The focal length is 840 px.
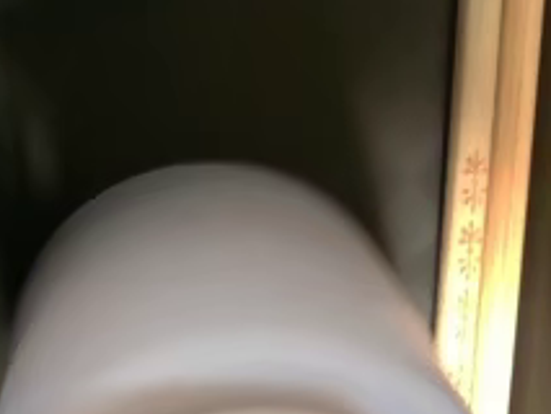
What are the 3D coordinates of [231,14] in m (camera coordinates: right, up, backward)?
(-0.008, 0.035, -0.154)

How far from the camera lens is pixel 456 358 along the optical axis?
168 mm

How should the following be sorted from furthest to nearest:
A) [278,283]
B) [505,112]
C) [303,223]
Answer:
[505,112] > [303,223] > [278,283]

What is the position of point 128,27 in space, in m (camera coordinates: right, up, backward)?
(-0.027, 0.032, -0.152)

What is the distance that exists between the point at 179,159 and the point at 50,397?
7.9cm

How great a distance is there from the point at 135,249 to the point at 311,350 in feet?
0.142

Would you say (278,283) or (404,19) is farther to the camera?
(404,19)

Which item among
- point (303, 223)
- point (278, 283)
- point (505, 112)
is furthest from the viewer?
point (505, 112)

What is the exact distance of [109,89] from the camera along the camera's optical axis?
0.503 ft

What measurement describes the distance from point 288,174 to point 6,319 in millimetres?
60

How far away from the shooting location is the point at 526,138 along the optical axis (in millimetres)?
156

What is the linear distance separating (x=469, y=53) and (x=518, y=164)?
22mm

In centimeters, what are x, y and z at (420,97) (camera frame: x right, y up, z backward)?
(2.6, 2.0, -16.0)

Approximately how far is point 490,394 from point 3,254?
0.322ft

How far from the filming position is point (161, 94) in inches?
6.09

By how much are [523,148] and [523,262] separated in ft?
0.073

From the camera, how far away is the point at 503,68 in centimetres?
15.3

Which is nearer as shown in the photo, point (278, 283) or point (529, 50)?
point (278, 283)

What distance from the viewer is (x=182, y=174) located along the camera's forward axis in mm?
150

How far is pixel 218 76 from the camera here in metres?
0.156

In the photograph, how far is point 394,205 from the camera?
0.535ft

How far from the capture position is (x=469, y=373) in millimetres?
169
